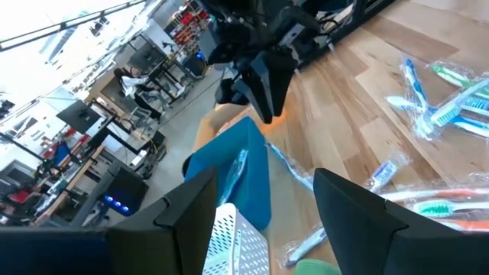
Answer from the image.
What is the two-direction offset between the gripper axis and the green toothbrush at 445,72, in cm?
27.3 cm to the right; 2.6 cm up

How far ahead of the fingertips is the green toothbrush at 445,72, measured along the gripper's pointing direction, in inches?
10.4 in

